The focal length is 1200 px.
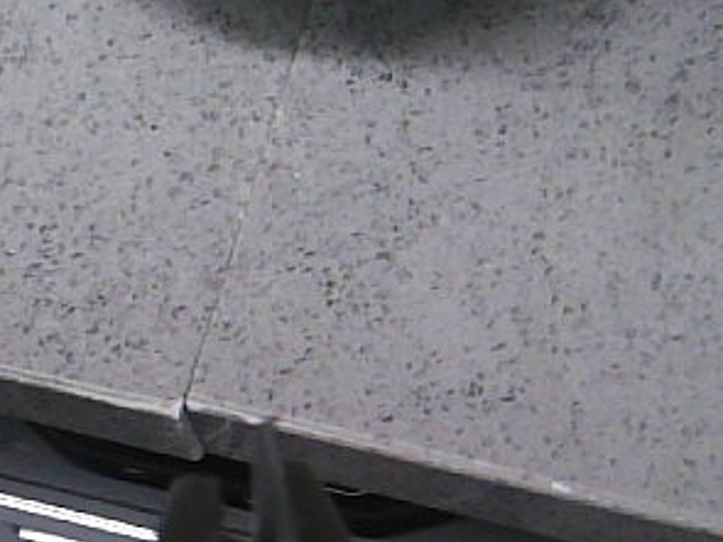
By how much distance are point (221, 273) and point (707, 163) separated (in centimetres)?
13.4

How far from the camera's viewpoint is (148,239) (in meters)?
0.333

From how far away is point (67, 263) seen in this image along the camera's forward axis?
331mm

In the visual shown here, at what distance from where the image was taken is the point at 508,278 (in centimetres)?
32.5

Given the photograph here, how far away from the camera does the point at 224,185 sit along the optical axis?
34.0 cm

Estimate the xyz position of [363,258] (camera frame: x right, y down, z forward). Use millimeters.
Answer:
(1, -3, 329)

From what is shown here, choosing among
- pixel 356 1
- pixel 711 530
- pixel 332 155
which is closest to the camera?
pixel 711 530

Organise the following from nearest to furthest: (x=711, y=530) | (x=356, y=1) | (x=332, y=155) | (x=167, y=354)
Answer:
1. (x=711, y=530)
2. (x=167, y=354)
3. (x=332, y=155)
4. (x=356, y=1)

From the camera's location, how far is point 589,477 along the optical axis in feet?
0.987

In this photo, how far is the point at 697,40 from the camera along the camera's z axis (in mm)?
356

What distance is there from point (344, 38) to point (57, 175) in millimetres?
95

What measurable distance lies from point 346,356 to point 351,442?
0.076 ft

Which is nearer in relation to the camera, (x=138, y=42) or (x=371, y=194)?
(x=371, y=194)

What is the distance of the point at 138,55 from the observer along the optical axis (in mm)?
361

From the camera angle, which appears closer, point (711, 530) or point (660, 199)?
point (711, 530)

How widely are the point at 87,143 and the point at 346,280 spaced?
0.089 metres

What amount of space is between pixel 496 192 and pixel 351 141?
1.71 inches

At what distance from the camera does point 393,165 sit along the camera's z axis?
0.341 meters

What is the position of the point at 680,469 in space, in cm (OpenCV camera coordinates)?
(7.5, 4.7, 30.1)

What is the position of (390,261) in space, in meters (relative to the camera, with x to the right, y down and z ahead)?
(0.008, -0.003, 0.328)

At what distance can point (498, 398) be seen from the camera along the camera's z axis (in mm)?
310

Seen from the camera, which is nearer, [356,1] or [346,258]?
[346,258]

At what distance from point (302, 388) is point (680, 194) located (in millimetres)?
114
